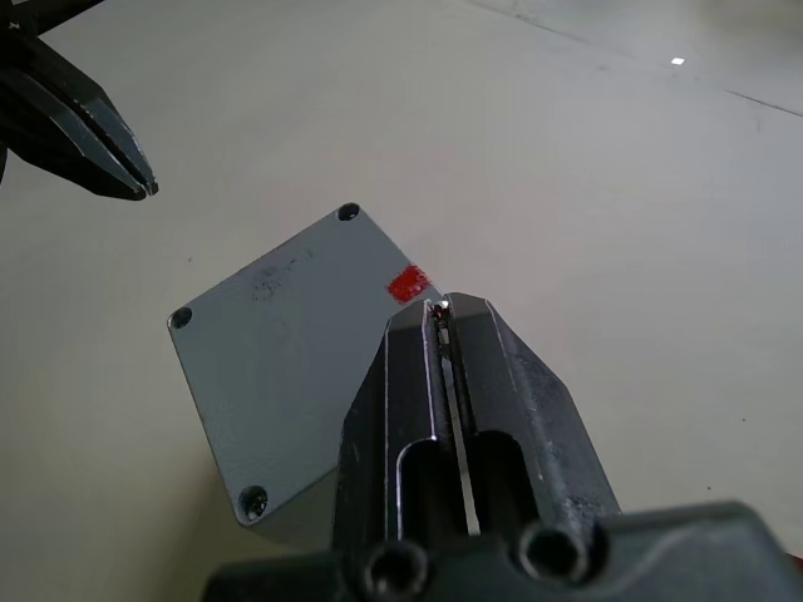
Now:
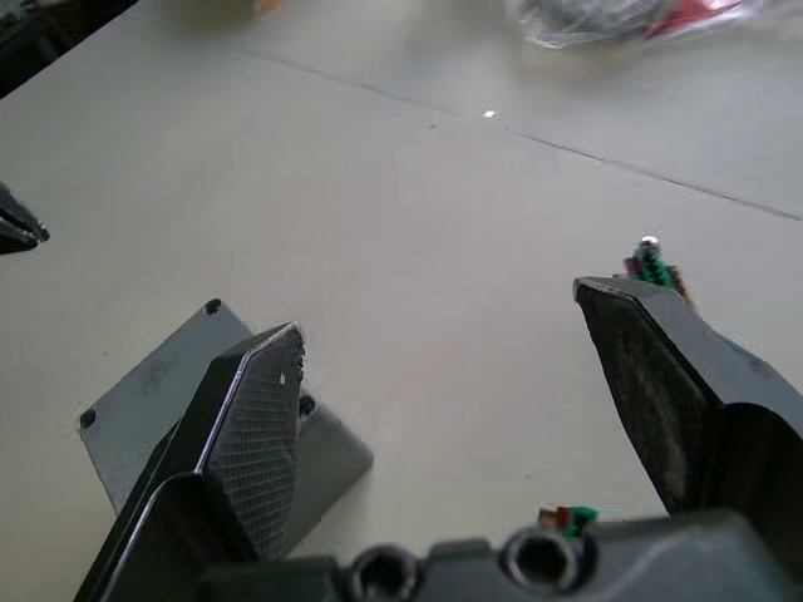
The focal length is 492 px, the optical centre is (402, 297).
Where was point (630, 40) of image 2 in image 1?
out of view
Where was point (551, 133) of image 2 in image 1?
[760, 90]
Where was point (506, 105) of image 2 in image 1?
[699, 53]
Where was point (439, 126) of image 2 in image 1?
[611, 67]
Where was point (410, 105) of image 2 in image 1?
[576, 42]
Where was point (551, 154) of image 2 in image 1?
[759, 114]
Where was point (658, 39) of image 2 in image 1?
out of view
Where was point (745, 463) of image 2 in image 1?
on the gripper
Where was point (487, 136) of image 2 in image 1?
[673, 84]
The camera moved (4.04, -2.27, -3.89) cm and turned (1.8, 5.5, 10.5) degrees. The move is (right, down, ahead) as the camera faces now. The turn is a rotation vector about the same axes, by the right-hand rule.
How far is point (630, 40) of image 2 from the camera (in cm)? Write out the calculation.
Match in image 1: out of view, so can't triangulate
Depth: about 31.7 cm
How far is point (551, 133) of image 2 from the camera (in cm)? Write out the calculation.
Match in image 1: (760, 90)
Lens distortion: small
With the camera's turn undone = (760, 90) rotated by (-1.8, -5.5, -10.5) degrees = (650, 66)
Parallax in x = 650 - 551 = 99 px
Pixels from centre = 650 - 402 = 248 px
Depth = (focal length * move right - pixels from centre * move ahead) / parallax = (492 * 4.04 - 248 * (-3.89)) / 99 = (1987.68 - (-964.72)) / 99 = 2952.4 / 99 = 29.8 cm
